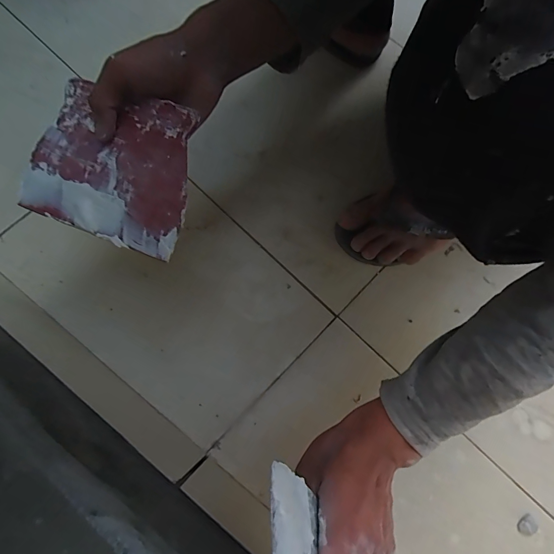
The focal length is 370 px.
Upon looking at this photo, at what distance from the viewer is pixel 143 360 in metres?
0.471

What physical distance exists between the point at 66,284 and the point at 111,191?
0.229 m

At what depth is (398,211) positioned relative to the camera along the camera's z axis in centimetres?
46.5

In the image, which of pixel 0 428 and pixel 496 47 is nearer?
pixel 496 47

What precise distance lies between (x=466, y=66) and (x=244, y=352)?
40.4cm

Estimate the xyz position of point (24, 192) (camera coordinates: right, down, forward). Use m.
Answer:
(-0.232, -0.078, 0.344)

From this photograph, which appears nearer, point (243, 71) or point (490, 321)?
point (490, 321)

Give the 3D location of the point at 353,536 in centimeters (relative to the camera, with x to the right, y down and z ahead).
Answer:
(4.8, 16.3, 23.4)

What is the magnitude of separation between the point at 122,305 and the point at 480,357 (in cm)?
40.9

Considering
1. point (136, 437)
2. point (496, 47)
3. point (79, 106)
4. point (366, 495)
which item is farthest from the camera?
point (136, 437)

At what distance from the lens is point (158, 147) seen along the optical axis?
0.316 metres

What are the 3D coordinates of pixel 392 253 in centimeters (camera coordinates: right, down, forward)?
(14.7, -3.0, 47.5)

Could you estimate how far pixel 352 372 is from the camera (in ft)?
1.515

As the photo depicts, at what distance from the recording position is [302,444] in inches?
17.09

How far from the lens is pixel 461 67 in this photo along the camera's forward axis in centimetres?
11.7

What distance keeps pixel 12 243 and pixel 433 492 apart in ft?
1.990

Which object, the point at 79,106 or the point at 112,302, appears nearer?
the point at 79,106

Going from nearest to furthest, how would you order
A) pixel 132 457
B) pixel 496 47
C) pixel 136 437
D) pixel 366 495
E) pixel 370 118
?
1. pixel 496 47
2. pixel 366 495
3. pixel 132 457
4. pixel 136 437
5. pixel 370 118

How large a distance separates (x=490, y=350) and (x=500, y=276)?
0.812 feet

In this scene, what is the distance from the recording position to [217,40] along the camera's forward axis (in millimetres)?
320

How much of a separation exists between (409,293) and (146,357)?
1.142 ft

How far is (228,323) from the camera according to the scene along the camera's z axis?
0.487m

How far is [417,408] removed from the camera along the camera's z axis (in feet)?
0.928
